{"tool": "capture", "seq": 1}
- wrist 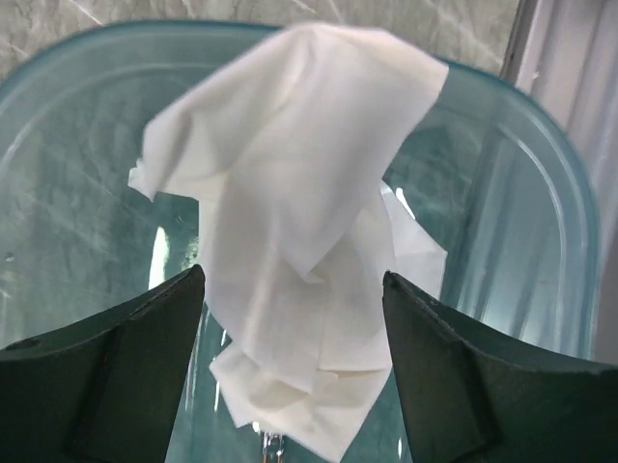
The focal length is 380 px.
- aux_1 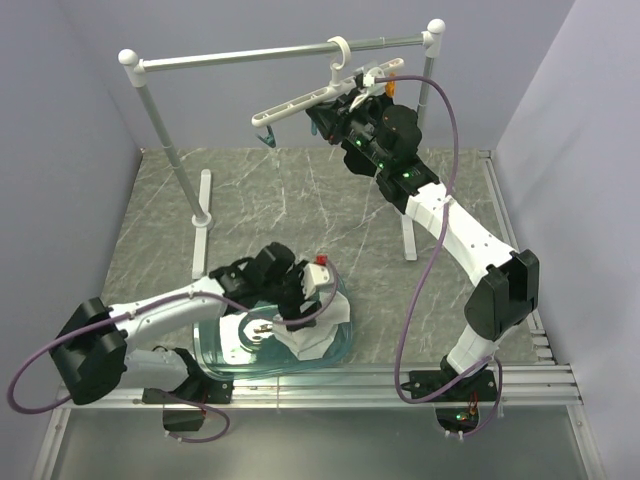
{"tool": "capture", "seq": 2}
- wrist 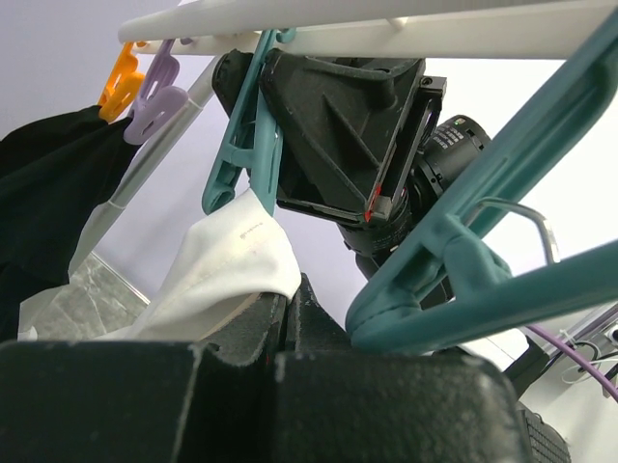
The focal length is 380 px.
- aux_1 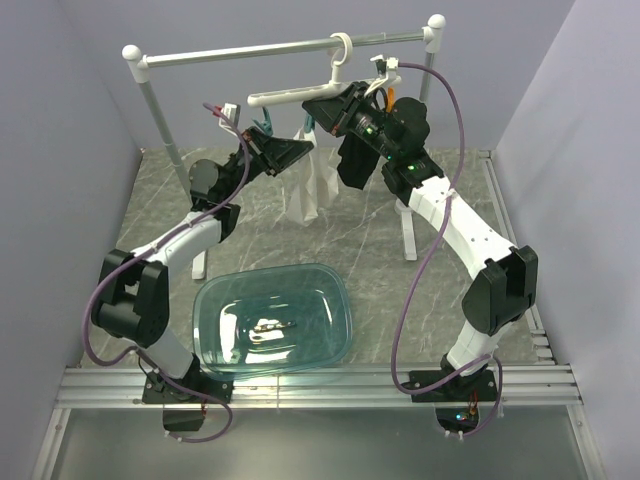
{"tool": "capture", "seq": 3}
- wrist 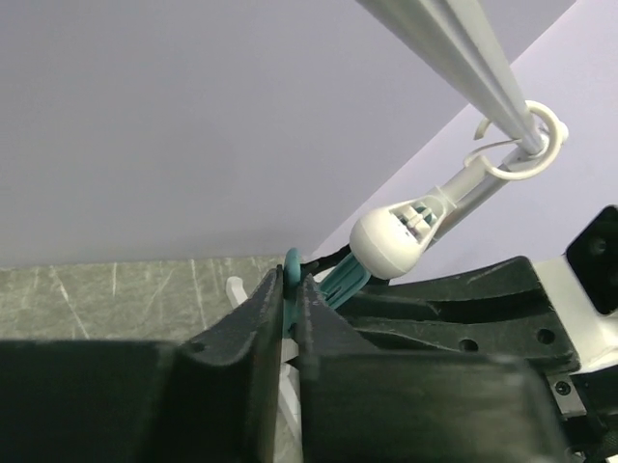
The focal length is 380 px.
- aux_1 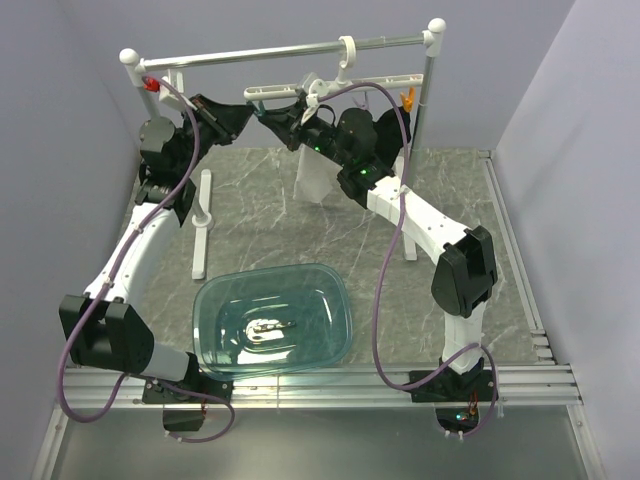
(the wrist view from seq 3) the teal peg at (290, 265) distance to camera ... 14.3 cm
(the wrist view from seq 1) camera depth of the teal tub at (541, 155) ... 15.7 cm
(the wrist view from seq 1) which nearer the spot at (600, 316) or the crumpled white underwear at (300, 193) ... the crumpled white underwear at (300, 193)
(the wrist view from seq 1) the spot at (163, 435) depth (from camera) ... 11.1 cm
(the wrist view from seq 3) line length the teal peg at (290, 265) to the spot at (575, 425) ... 14.7 cm
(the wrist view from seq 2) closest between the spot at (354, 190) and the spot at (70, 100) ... the spot at (354, 190)
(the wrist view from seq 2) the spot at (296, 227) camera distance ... 77.4 cm
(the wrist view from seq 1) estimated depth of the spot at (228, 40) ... 13.3 cm
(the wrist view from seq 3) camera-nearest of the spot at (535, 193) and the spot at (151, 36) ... the spot at (151, 36)
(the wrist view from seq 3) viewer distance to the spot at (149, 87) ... 40.3 cm
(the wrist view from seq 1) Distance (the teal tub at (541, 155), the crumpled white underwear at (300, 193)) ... 10.2 cm
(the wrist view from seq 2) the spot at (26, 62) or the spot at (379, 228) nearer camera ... the spot at (379, 228)
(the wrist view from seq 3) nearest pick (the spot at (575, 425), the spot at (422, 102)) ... the spot at (575, 425)
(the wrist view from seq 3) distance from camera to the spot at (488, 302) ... 18.0 cm
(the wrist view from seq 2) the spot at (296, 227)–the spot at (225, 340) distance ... 69.5 cm
